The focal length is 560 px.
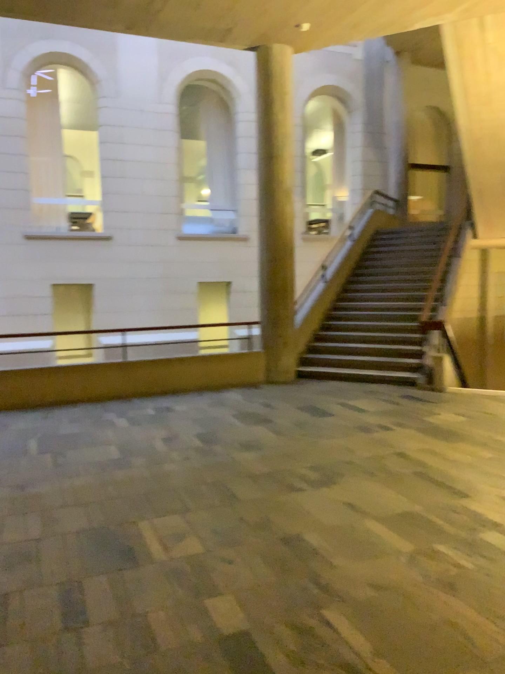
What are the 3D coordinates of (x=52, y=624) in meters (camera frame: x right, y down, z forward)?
(-0.90, 1.33, 2.55)

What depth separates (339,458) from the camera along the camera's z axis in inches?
187

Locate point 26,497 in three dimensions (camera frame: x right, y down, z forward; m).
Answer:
(-1.61, 1.20, 4.03)

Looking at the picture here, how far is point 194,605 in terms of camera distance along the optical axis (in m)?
2.67

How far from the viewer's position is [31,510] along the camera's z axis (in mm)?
3797

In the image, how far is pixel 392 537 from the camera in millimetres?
3348

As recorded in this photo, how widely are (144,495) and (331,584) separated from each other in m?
1.70

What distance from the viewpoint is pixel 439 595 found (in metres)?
2.74

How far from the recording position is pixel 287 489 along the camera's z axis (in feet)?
13.5

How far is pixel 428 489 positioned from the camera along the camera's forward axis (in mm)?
4070

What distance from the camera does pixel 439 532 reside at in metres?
3.42

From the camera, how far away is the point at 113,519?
12.0 feet

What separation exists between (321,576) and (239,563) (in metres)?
0.45

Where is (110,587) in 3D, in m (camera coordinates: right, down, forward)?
(-0.71, 1.30, 2.84)
